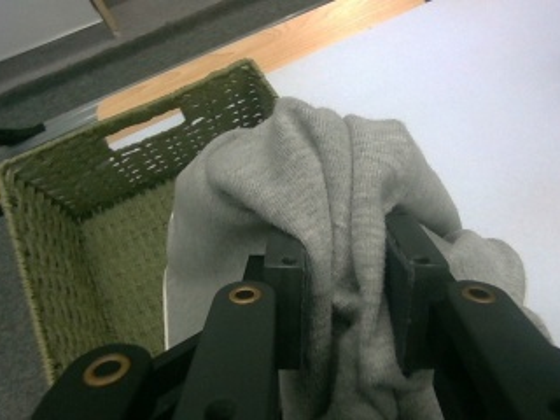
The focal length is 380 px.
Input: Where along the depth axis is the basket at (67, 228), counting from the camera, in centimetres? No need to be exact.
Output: 42cm
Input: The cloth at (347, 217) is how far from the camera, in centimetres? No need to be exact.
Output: 9cm
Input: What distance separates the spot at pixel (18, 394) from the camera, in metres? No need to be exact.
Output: 0.99m
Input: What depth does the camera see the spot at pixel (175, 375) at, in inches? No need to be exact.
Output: 3in
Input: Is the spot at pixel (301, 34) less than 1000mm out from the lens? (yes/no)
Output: yes
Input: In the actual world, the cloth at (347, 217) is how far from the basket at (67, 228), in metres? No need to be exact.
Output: 0.40m
